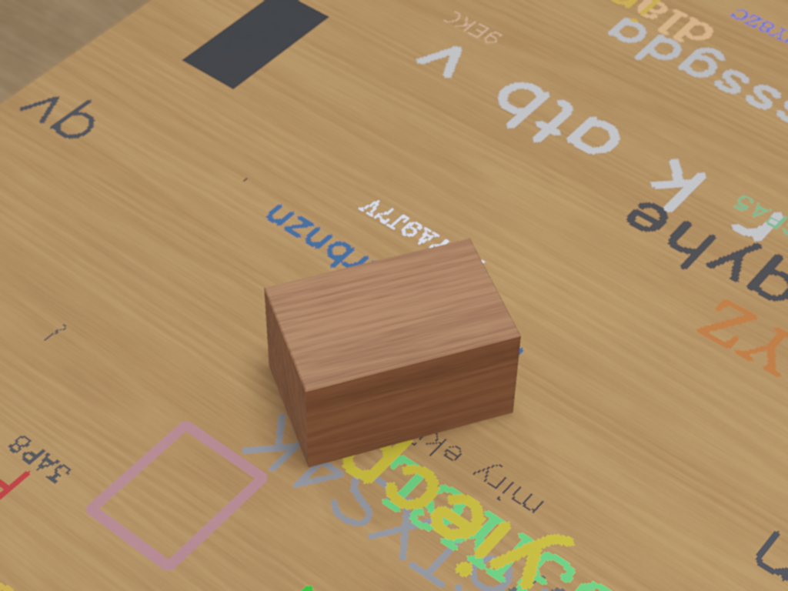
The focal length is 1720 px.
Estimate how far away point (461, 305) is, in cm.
39.2
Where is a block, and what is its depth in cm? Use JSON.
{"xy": [391, 351], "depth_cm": 38.2}
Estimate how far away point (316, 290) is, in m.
0.394
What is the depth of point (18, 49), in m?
1.750
